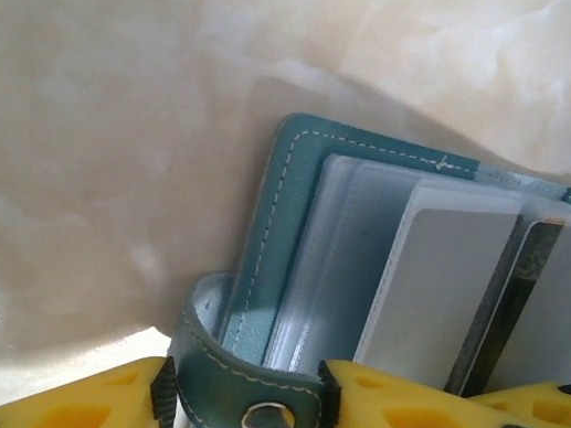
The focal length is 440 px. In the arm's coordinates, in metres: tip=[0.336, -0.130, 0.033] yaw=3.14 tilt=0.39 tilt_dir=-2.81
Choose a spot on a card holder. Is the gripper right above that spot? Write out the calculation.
Card holder: at (284, 196)
Going straight down, the gripper lands at: (247, 379)
Gap right in the image ≈ 0.012 m
Gap up in the image ≈ 0.038 m
Image right, in the arm's axes = (cos(yaw), sin(yaw)) = (cos(3.14), sin(3.14)) = (-1.000, 0.002)
Image up, in the arm's axes = (-sin(yaw), cos(yaw)) = (-0.002, -1.000)
Move = gap right × image right + gap up × image up = 0.012 × (-1.000, 0.002) + 0.038 × (-0.002, -1.000) = (-0.012, -0.038) m
Target = tip + move = (0.336, -0.130) + (-0.012, -0.038) = (0.324, -0.168) m
Distance to move = √((-0.012)² + (-0.038)²) = 0.040 m
Lined up (within 0.02 m)? 0.040 ≥ 0.02, so no
